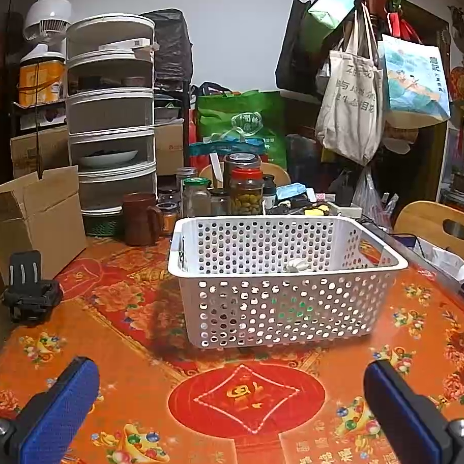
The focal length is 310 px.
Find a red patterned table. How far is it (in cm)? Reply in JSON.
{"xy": [250, 400], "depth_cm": 33.9}
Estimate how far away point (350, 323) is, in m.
0.402
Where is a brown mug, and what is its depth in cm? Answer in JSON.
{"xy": [138, 219], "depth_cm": 69.8}
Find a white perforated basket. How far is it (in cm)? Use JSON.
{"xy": [285, 278], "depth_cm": 34.4}
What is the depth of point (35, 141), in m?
0.986
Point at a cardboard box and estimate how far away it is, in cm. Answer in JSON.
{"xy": [36, 216], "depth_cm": 49.3}
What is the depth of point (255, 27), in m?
1.304
